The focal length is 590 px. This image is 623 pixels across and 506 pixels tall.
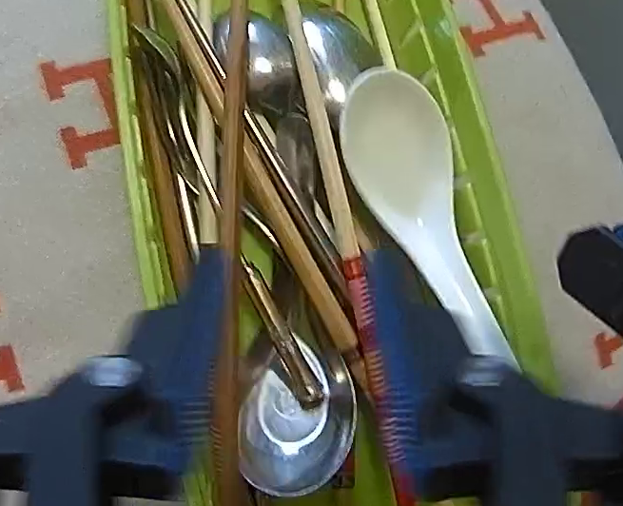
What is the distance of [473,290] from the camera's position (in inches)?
7.65

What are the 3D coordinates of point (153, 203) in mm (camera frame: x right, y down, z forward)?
(-50, -15, 183)

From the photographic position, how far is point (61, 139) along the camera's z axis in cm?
19.8

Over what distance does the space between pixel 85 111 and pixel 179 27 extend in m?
0.05

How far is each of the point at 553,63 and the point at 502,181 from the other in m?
0.11

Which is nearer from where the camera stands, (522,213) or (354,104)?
(354,104)

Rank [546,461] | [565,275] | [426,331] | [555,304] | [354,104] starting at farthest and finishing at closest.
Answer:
1. [555,304]
2. [354,104]
3. [565,275]
4. [426,331]
5. [546,461]

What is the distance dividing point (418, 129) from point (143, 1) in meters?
0.12

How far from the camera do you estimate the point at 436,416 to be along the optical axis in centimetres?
8.1

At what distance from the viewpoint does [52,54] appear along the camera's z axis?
0.658 ft

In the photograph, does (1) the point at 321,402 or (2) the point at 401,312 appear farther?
(1) the point at 321,402

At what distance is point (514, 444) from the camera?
0.233ft

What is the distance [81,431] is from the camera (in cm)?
7.3

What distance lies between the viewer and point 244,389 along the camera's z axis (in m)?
0.19

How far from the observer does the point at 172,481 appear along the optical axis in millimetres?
77

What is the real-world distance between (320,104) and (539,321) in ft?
0.34

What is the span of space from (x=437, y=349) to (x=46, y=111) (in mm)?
172

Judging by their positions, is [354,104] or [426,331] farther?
[354,104]

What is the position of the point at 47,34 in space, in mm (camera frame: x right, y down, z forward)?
(-105, -81, 201)

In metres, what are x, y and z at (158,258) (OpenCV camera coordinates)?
(-0.046, 0.003, 0.173)

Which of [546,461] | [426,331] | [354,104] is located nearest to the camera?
[546,461]

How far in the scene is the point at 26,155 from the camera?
0.637 ft

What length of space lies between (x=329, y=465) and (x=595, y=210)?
165 mm
